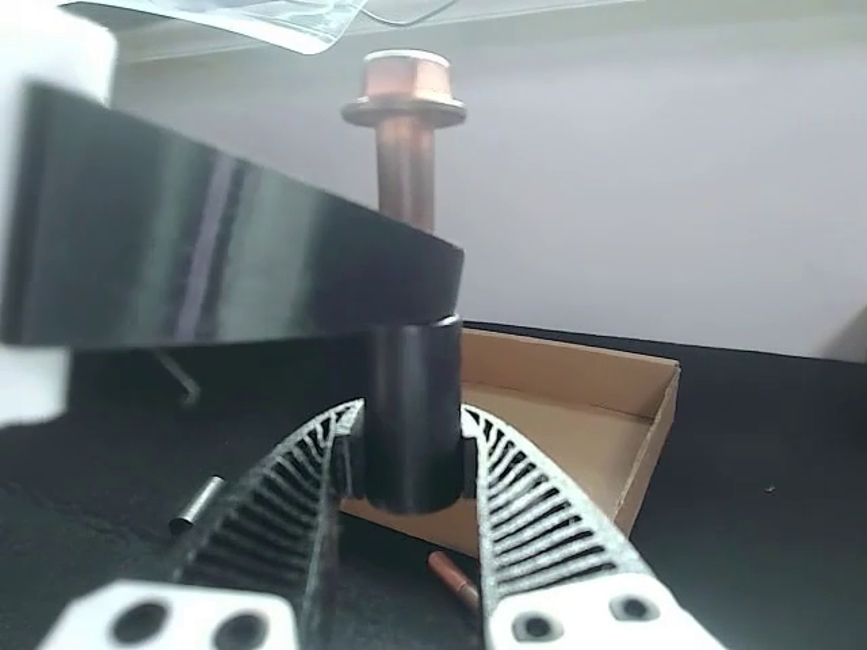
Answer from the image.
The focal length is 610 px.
What's the minimum gripper opening that fits around the dark cylindrical metal sleeve at [413, 467]?
=> 0.018 m
Can you estimate how long the dark cylindrical metal sleeve at [413, 467] is?
=> 0.037 m
Give me the depth of the dark cylindrical metal sleeve at [413, 467].
=> 0.116 m
Tell me how far it is between the dark cylindrical metal sleeve at [413, 467] and the cardboard box at [594, 406].
=> 0.306 m
